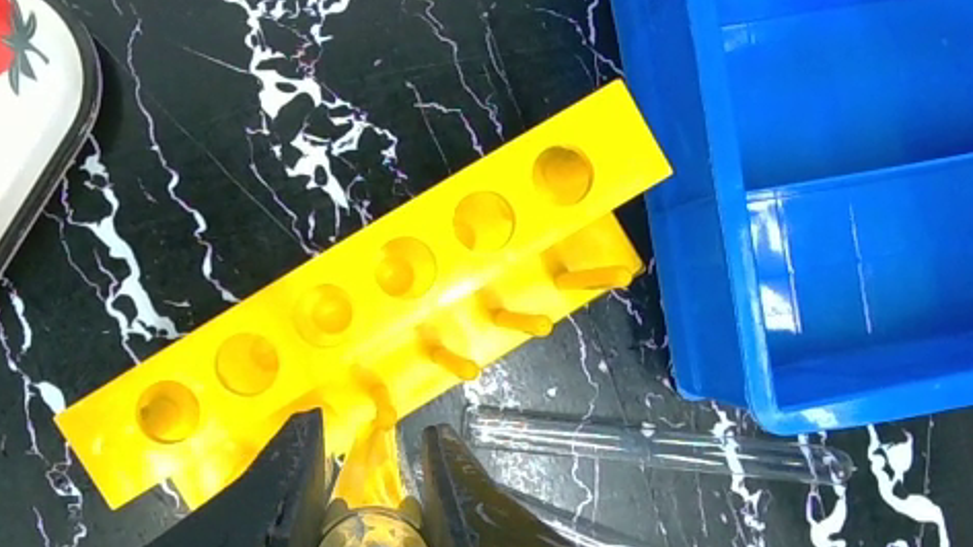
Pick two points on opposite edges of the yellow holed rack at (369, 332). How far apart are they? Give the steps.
Actual size ≈ 22.6 cm
Edges: (102, 490), (663, 158)
Apparent size = √((663 - 102)² + (490 - 158)²) = 652 px
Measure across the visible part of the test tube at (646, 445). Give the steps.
Actual size ≈ 18.8 cm
Edges: (463, 425), (851, 469)
Apparent size = √((851 - 463)² + (469 - 425)²) = 390 px
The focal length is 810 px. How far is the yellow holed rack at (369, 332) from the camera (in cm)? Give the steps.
Depth = focal length × actual size / apparent size = 810 × 22.6 / 652 = 28.1 cm
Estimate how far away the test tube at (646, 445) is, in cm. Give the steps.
Depth = focal length × actual size / apparent size = 810 × 18.8 / 390 = 39.0 cm
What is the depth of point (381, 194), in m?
0.366
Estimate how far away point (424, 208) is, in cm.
27.6
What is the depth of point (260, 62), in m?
0.363
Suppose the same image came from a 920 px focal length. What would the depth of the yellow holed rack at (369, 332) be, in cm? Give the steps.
Depth = focal length × actual size / apparent size = 920 × 22.6 / 652 = 31.9 cm
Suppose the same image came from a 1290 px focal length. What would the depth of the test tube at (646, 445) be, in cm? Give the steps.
Depth = focal length × actual size / apparent size = 1290 × 18.8 / 390 = 62.2 cm
